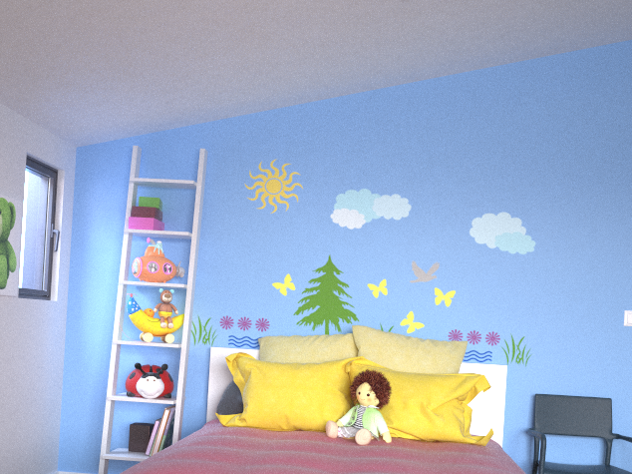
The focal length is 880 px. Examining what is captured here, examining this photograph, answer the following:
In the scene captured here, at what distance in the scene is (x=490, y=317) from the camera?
15.1 feet

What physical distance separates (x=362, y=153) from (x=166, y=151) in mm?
1054

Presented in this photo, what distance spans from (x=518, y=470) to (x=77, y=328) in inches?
99.7

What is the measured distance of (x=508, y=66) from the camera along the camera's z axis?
15.5ft

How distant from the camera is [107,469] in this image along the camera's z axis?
4398mm

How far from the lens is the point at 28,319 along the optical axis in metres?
4.27

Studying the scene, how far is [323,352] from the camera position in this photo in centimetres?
434

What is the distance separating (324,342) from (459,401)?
0.75m

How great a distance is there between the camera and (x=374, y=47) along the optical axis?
13.4 feet

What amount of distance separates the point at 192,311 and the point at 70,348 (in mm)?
707

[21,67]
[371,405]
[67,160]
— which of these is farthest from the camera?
[67,160]

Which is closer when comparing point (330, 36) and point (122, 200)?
point (330, 36)

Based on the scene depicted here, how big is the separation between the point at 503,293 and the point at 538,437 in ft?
2.65

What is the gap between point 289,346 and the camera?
441cm

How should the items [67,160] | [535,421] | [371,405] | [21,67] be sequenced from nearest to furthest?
[21,67] → [371,405] → [535,421] → [67,160]

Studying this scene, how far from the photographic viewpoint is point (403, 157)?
186 inches

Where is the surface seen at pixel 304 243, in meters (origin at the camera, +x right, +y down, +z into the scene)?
(-0.06, 0.04, 4.72)

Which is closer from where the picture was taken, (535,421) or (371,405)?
(371,405)

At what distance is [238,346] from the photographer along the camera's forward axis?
470 centimetres

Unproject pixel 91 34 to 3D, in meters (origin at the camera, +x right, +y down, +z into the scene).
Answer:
(-0.83, -0.74, 3.35)

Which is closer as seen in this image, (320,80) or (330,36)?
(330,36)

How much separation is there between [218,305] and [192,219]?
488mm

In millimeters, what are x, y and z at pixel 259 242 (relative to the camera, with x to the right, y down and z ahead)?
(-302, 34, 4744)
